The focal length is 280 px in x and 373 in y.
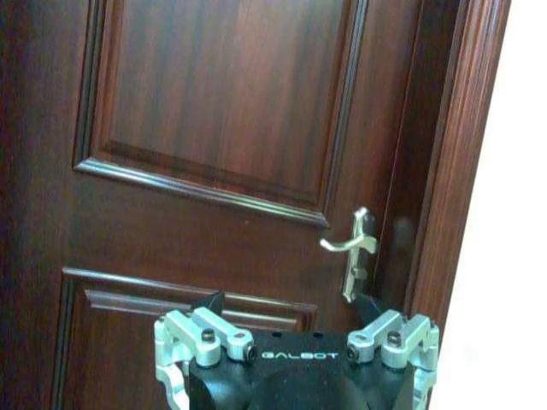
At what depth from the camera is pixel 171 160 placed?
493 millimetres

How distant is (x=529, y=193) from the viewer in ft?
1.780

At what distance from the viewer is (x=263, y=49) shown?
506 millimetres

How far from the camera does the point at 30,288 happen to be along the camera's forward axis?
468mm

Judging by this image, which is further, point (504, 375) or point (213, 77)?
point (504, 375)

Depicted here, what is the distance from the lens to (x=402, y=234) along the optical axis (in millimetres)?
529

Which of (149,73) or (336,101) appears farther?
(336,101)

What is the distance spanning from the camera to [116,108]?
1.537 feet

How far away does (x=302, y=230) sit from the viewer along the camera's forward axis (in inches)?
21.65

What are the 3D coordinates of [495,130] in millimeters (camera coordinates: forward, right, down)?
(515, 396, -104)

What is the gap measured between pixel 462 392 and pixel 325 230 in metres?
0.363

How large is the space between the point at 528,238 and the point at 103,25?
820 millimetres

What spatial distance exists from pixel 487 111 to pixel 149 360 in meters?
0.678

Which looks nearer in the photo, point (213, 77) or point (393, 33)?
point (213, 77)

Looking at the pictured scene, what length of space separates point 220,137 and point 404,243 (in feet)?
1.209

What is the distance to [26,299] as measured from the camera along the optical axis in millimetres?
469

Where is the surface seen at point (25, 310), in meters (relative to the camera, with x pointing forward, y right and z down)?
(0.470, -0.424, 0.131)

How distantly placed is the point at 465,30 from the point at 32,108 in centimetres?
70.9

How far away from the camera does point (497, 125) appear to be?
515mm

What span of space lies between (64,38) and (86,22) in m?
0.038

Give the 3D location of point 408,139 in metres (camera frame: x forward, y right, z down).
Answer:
(0.545, 0.252, -0.097)
